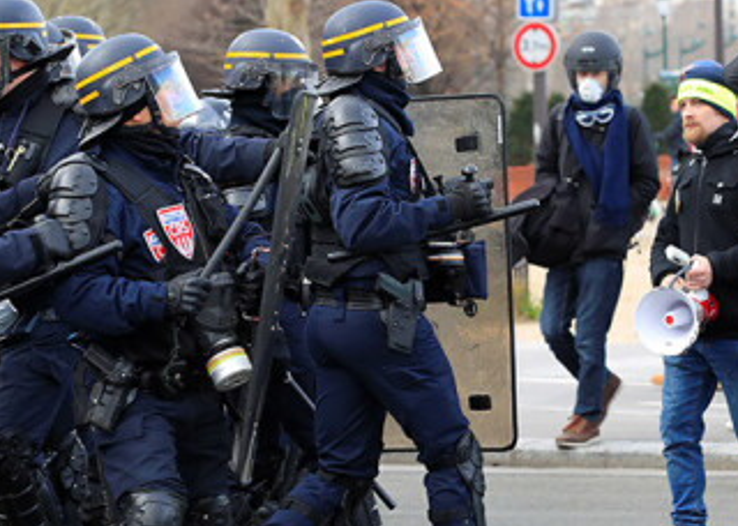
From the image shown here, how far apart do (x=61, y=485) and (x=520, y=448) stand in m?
4.71

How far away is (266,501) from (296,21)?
55.5 feet

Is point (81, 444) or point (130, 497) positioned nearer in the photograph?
point (130, 497)

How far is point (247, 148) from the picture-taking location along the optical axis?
25.9 feet

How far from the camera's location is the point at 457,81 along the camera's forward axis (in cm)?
4683

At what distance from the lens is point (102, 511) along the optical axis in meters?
9.30

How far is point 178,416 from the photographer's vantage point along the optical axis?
20.0ft

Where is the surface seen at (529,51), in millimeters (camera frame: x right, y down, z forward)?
(1556, -2048, 21725)

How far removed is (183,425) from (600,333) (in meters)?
5.66

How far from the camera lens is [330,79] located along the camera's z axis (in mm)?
6811

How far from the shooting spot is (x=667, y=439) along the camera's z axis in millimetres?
8322

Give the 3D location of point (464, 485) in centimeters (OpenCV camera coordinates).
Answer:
(29, 68, 682)

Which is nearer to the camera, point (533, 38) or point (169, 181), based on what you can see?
point (169, 181)

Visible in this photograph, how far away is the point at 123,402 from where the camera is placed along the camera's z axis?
6.01m

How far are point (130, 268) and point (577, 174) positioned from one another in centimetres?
565

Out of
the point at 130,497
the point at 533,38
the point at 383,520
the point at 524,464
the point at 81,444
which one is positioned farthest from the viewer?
the point at 533,38

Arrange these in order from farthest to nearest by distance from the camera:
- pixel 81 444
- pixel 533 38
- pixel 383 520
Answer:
pixel 533 38
pixel 383 520
pixel 81 444

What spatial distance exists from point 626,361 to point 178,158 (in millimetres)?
10080

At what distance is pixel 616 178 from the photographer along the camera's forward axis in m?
11.3

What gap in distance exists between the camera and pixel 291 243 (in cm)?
631

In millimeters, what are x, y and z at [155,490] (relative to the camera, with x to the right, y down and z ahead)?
(-567, 604, 5945)

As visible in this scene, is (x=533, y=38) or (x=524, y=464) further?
(x=533, y=38)

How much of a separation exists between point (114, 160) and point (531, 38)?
1593cm
